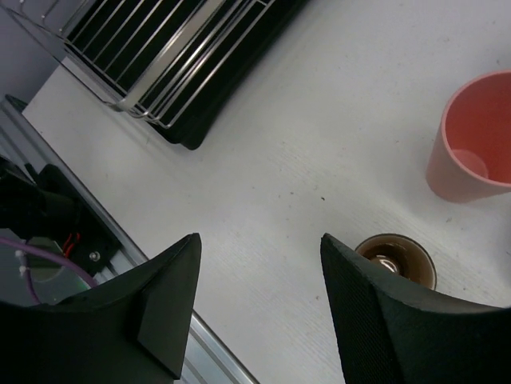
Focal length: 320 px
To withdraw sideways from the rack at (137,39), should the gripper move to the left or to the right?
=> right
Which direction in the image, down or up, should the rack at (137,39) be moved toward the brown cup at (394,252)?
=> down
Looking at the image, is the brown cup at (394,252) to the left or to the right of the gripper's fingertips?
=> right
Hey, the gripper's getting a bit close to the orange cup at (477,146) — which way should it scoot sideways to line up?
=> right
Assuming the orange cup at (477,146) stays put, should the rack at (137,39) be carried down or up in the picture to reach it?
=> down
